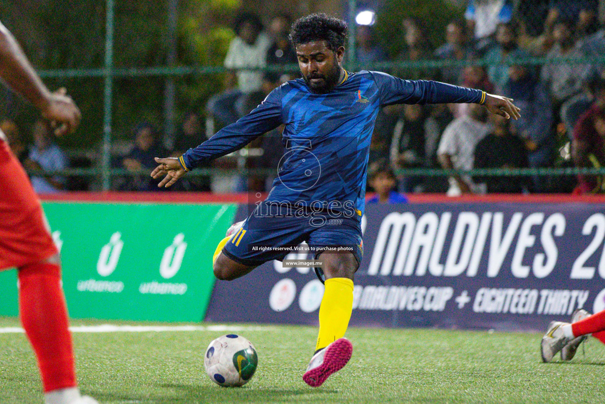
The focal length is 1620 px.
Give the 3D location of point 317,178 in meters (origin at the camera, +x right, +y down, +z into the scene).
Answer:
(0.09, -0.14, 9.60)

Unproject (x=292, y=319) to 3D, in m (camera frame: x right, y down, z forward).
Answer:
(-0.11, 1.22, 16.89)

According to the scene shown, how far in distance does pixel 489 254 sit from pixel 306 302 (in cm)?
205

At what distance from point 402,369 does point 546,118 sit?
7528 millimetres

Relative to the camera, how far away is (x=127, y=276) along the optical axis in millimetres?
18203

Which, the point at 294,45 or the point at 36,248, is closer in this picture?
the point at 36,248

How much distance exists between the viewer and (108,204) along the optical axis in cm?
1898

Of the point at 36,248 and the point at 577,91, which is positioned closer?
the point at 36,248

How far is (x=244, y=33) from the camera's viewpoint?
22.5 metres

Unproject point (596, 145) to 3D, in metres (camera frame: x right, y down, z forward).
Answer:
(2.97, -0.57, 16.39)

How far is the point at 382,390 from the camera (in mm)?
8734

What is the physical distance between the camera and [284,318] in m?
16.9

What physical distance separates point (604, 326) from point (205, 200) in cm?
836

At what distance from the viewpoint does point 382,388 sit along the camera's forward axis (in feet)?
29.2

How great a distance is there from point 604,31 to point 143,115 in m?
6.99

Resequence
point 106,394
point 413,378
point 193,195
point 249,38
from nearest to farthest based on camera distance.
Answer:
point 106,394 → point 413,378 → point 193,195 → point 249,38

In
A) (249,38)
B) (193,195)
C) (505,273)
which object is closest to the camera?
(505,273)

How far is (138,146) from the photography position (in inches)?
813

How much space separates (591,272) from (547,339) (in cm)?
429

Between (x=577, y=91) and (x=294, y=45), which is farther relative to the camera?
(x=577, y=91)

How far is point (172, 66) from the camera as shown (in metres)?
21.8

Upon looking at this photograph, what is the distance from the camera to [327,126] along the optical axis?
31.7 feet

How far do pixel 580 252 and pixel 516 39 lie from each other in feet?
12.0
